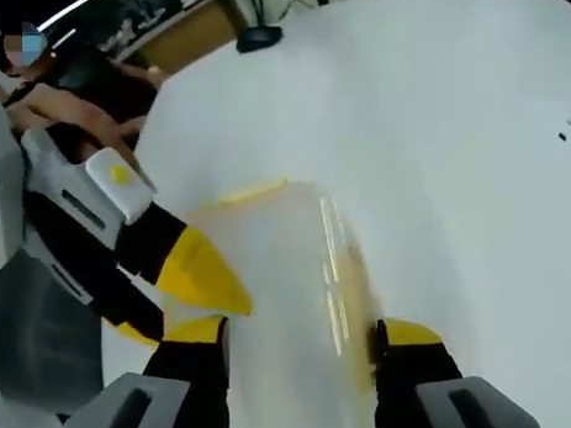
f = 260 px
depth to point (427,144) (cm): 21
point (315,360) distance to camera (cm): 17
distance camera to point (434,239) (cm): 17
